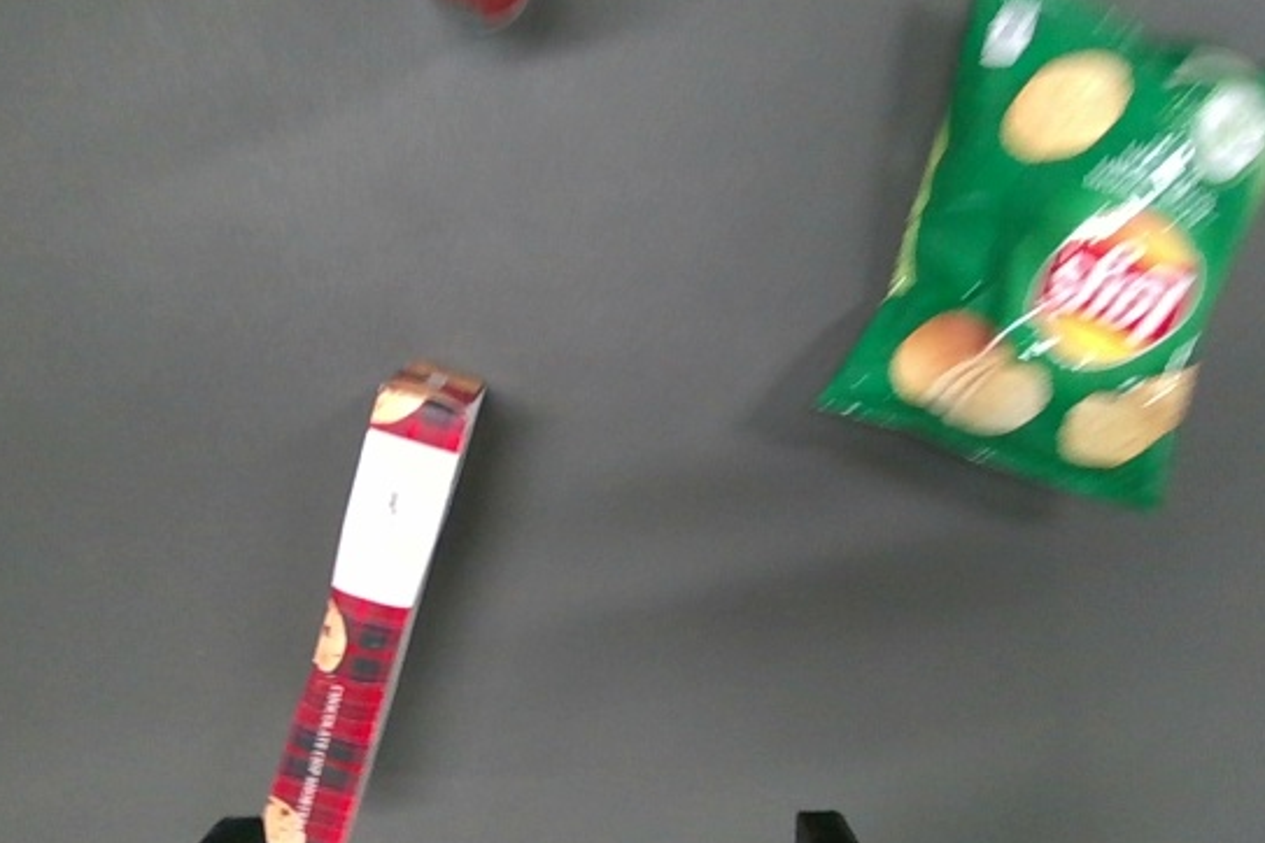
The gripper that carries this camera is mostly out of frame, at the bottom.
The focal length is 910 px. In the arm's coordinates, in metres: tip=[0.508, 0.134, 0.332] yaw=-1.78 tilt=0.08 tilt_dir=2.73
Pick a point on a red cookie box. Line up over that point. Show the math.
Red cookie box: pixel (376, 620)
Where the gripper would land: (573, 478)
Error right in the picture ≈ -0.082 m
Error up in the picture ≈ -0.041 m
Picture right, in the arm's axes = (cos(yaw), sin(yaw)) = (cos(-1.78), sin(-1.78)) = (-0.208, -0.978)
Picture up, in the arm's axes = (-sin(yaw), cos(yaw)) = (0.978, -0.208)
Move = error right × picture right + error up × picture up = -0.082 × (-0.208, -0.978) + (-0.041) × (0.978, -0.208) = (-0.023, 0.089) m
Goal = tip + move = (0.508, 0.134) + (-0.023, 0.089) = (0.485, 0.223) m
Length of the move = √((-0.023)² + 0.089²) = 0.092 m
Lined up before the move (within 0.02 m)? 0.092 ≥ 0.02, so no
